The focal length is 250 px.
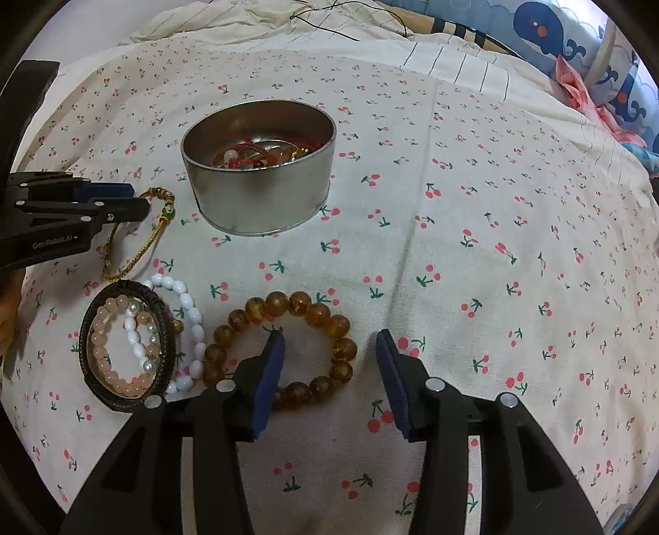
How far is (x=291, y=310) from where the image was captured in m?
0.127

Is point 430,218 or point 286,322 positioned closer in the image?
point 286,322

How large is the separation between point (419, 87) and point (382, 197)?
10.00 inches

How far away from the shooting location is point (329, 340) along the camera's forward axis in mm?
122

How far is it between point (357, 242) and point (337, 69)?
0.318 m

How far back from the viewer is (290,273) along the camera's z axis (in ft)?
0.448

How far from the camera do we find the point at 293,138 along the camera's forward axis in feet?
0.571

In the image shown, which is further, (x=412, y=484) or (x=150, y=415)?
(x=412, y=484)

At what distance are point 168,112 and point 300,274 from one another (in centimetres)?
28.8

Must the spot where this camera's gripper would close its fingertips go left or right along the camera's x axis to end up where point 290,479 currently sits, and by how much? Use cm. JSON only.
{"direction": "left", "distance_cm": 1.8}

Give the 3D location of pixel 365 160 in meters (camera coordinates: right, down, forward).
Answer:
(0.028, -0.091, 0.185)

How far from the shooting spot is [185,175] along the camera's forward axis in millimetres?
169

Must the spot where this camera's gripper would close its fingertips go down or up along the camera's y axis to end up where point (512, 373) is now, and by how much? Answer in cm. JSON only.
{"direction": "down", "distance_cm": 2.0}

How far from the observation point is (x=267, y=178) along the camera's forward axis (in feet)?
0.383

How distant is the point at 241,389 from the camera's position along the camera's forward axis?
7.2 centimetres

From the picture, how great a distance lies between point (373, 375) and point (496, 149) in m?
0.271

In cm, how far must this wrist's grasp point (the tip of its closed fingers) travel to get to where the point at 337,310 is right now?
1.9

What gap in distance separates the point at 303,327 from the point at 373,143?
0.169 meters

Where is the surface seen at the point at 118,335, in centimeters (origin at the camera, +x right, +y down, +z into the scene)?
(-12.9, 3.6, 11.0)

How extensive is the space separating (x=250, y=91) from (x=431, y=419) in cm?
35.1

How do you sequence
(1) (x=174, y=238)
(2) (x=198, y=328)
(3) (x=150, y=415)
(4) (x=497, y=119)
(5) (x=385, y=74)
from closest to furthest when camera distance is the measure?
1. (3) (x=150, y=415)
2. (2) (x=198, y=328)
3. (1) (x=174, y=238)
4. (4) (x=497, y=119)
5. (5) (x=385, y=74)

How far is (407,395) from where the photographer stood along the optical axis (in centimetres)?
7.3

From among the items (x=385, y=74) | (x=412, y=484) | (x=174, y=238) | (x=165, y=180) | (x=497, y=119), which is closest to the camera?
(x=412, y=484)

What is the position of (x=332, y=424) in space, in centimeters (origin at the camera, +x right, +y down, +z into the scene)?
(0.1, 6.6, 9.9)

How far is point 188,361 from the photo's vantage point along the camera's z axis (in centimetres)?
11.3

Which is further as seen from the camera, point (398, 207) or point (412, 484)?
point (398, 207)

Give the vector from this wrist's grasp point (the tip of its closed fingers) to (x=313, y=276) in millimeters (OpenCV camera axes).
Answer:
(-10, -36, 7)
